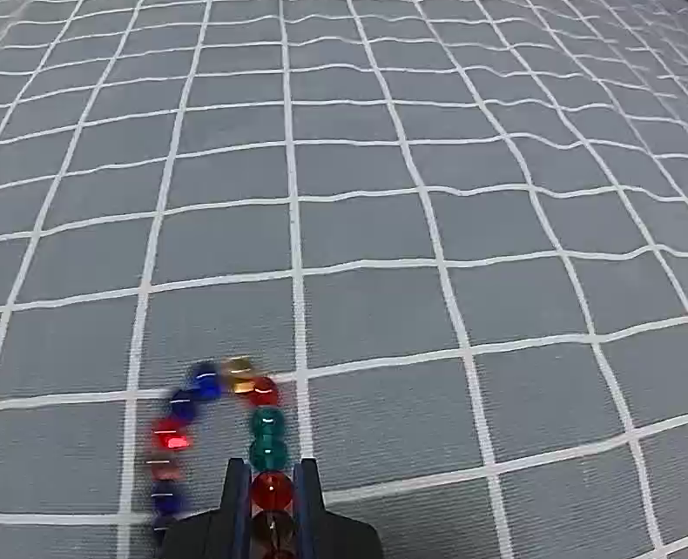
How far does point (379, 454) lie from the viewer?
0.443 ft

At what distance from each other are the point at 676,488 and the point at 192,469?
0.469 ft

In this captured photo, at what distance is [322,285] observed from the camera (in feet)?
0.558

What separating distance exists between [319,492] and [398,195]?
0.420ft

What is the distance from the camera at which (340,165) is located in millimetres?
213

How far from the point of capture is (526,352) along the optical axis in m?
0.159

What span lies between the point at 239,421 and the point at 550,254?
0.411 feet

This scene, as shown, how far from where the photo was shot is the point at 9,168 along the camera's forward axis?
205 mm

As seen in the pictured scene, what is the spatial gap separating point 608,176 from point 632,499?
15.4cm

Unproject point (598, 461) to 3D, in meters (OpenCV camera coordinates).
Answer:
(0.076, 0.050, 0.137)

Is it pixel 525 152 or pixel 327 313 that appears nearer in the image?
pixel 327 313

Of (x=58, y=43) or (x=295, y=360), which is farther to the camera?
(x=58, y=43)

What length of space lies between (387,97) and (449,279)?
0.120 metres

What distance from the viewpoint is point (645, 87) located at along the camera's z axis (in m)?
0.309

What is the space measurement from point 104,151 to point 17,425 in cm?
13.0

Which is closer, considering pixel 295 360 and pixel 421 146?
pixel 295 360

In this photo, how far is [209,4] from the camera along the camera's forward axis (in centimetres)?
32.2

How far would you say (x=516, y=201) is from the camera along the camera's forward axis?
20.7cm

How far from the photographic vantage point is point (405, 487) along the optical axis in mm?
130

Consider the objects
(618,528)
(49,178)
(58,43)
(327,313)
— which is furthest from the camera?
(58,43)

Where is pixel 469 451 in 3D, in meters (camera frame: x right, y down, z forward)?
(0.035, 0.045, 0.137)

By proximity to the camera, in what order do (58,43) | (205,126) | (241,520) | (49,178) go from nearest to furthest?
(241,520) → (49,178) → (205,126) → (58,43)

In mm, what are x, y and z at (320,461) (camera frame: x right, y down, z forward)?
(-5, 47, 133)
